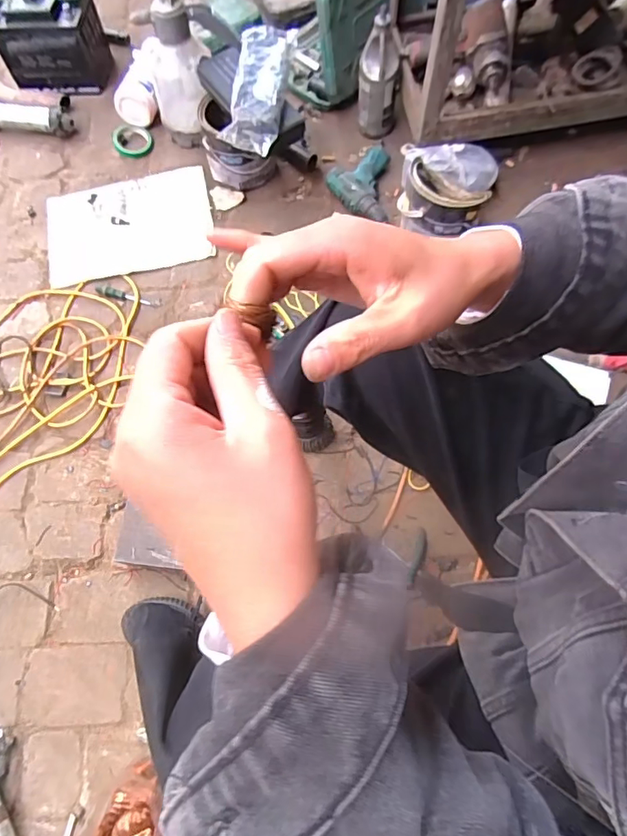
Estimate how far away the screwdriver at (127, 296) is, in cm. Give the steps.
Edge pixels: (95, 287), (157, 307)
Physical size across the line of sight: about 13.8 cm
Size in the image = sqrt((157 - 95)^2 + (307 - 287)^2) = 65 px
Focal length: about 500 px
Distance from the camera = focal length * physical size / size in the image = 500 * 13.8 / 65 = 106.2 cm
